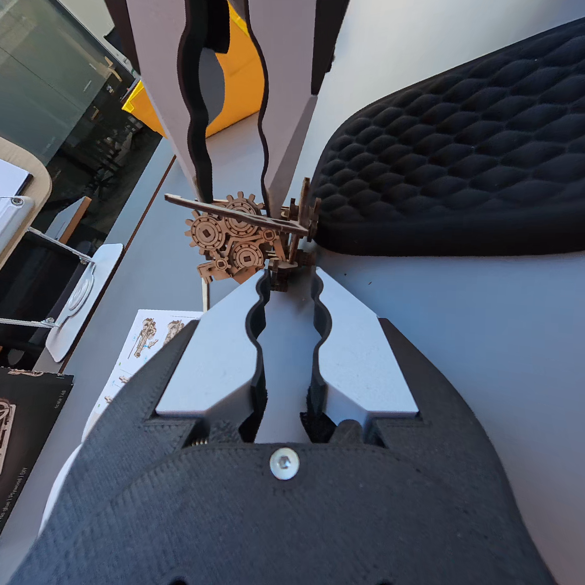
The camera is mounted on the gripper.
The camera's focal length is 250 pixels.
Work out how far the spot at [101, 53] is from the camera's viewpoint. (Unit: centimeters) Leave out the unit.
337.9
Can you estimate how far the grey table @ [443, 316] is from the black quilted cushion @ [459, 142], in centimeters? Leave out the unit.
9.6
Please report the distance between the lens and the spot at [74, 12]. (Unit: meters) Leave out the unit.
3.115
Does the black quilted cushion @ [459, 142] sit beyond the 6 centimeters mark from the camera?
Yes
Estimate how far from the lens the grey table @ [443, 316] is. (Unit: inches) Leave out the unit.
4.8
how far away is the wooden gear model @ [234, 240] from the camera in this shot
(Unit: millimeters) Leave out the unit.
143
